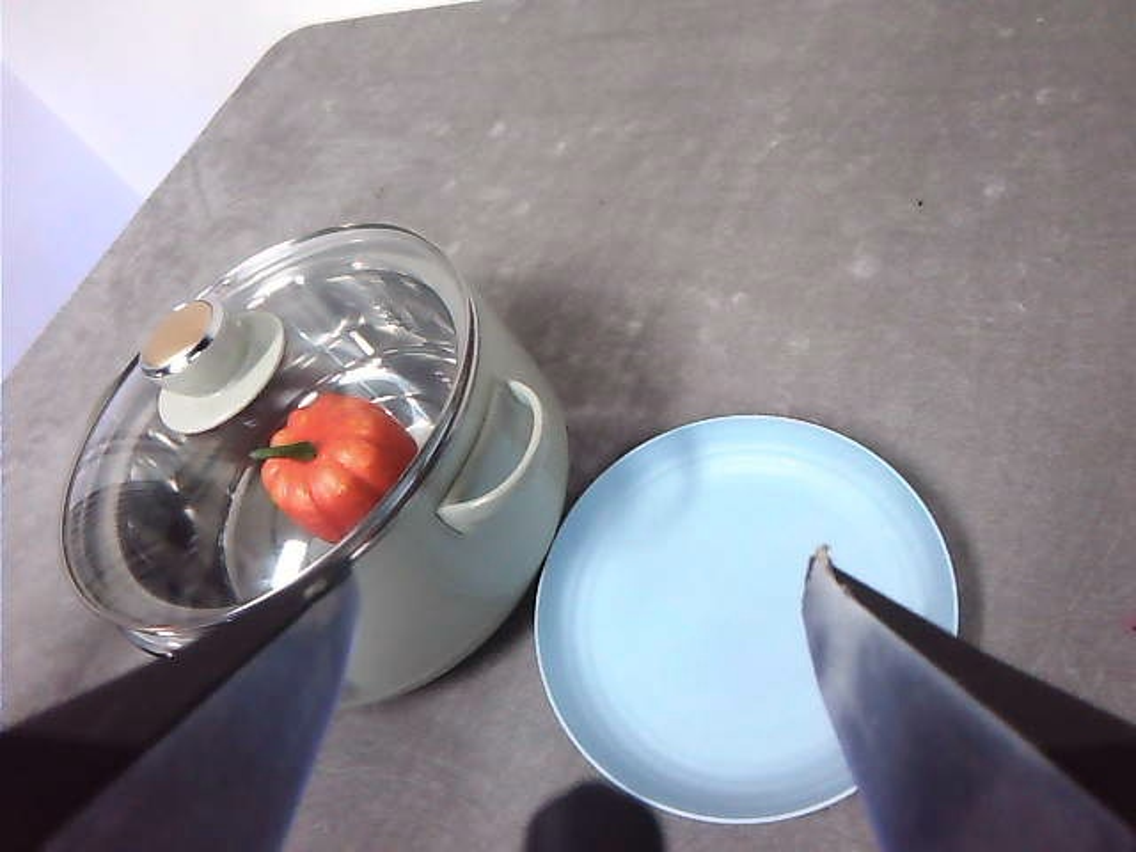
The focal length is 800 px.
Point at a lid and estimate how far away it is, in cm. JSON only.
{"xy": [174, 533], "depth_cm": 44.0}
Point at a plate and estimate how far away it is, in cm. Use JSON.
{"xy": [677, 666], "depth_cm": 39.6}
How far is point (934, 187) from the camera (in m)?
0.495
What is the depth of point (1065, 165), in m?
0.467
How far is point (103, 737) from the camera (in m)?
0.074
